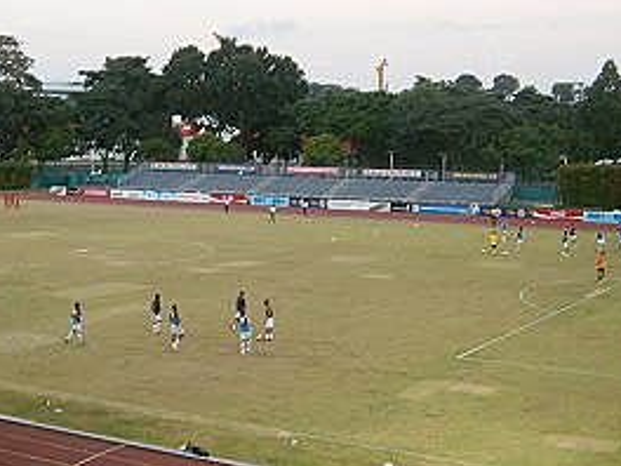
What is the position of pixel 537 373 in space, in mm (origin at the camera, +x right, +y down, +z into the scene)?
(6493, 4034, 30421)

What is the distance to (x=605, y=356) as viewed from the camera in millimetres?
32777

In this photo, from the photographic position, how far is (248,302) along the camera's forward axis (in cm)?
4131

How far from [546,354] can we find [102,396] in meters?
14.1

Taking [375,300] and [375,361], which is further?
[375,300]

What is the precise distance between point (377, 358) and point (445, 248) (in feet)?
101

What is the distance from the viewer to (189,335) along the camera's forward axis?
3472cm

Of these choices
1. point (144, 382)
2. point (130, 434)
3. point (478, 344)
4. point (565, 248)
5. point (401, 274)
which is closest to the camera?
point (130, 434)

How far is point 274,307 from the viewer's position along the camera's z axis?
133 ft

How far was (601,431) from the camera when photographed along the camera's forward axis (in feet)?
81.1

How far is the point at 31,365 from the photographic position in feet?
98.2

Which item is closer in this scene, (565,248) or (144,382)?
(144,382)

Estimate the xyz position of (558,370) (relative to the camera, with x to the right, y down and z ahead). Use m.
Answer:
(7.17, 4.01, 30.78)

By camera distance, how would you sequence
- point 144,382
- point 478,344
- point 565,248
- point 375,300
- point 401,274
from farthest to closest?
point 565,248, point 401,274, point 375,300, point 478,344, point 144,382

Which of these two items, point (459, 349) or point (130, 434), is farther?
point (459, 349)

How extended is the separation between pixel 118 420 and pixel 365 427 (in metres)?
5.88

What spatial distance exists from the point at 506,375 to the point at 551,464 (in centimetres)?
787

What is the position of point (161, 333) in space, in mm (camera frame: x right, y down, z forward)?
(-5025, 3364, 35071)

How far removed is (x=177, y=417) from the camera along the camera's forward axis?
25069mm

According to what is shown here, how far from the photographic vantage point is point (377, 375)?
97.3ft

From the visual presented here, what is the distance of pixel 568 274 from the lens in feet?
167

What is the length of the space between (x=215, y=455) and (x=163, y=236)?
4431 cm

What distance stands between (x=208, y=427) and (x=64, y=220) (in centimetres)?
5483
